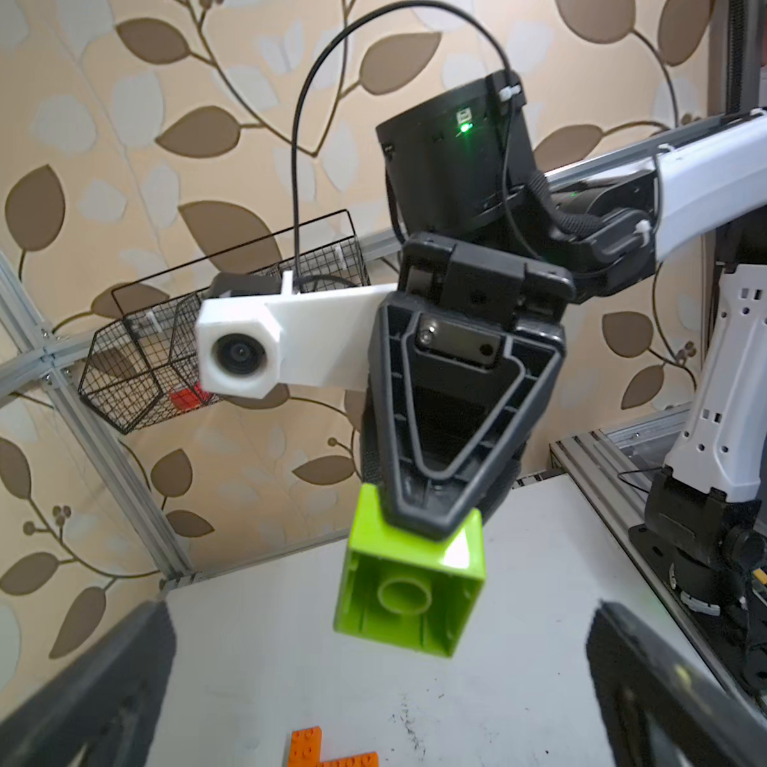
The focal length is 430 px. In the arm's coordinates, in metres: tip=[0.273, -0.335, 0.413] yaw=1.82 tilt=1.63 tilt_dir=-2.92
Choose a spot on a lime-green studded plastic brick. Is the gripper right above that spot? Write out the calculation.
Lime-green studded plastic brick: pixel (410, 581)
Spot straight below the gripper: below the picture
Offset right in the picture: about 0.008 m
Offset up in the picture: about 0.007 m
Picture right, in the arm's axes = (cos(yaw), sin(yaw)) = (cos(1.82), sin(1.82)) = (-0.247, 0.969)
Picture up, in the arm's axes = (-sin(yaw), cos(yaw)) = (-0.969, -0.247)
Move = offset right * picture right + offset up * picture up = 0.008 * (-0.247, 0.969) + 0.007 * (-0.969, -0.247) = (-0.009, 0.006) m
Target = tip + move = (0.273, -0.335) + (-0.009, 0.006) = (0.264, -0.329) m
Distance to move = sqrt((-0.009)^2 + 0.006^2) = 0.011 m
Lined up (within 0.02 m)? 0.011 < 0.02, so yes
